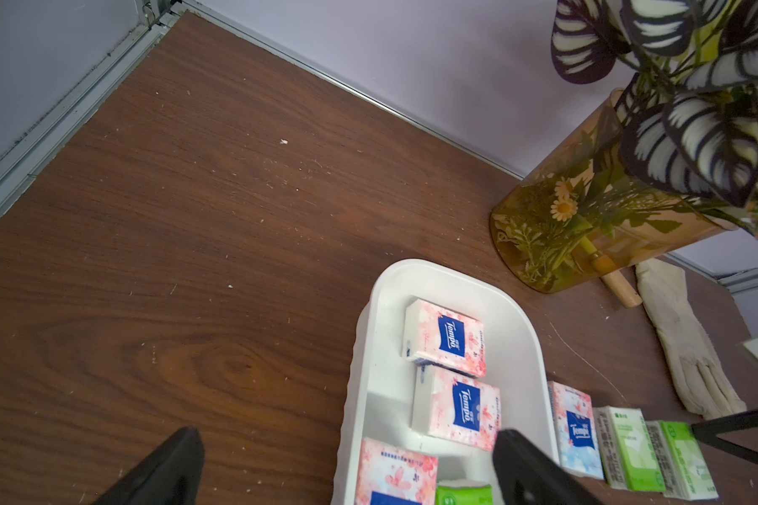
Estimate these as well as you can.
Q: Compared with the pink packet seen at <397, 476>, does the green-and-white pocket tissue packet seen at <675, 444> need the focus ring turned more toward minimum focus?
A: No
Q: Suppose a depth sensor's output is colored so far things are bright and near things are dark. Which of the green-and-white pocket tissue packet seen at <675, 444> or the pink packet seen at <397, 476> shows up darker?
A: The pink packet
